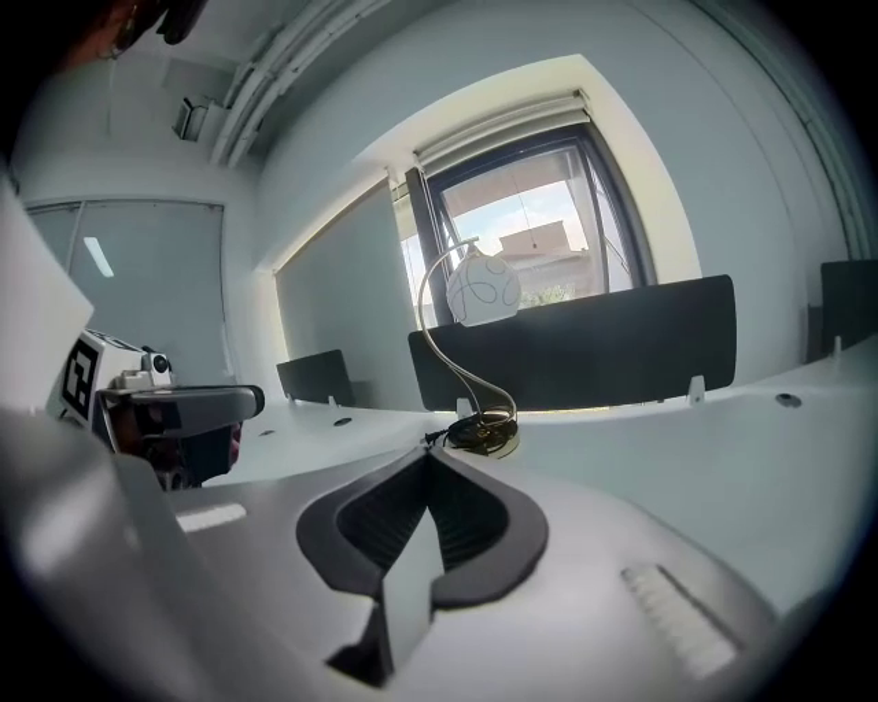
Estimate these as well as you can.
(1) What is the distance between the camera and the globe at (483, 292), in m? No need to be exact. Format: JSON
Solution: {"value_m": 0.30}
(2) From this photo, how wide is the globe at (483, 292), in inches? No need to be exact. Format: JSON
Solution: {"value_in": 5}
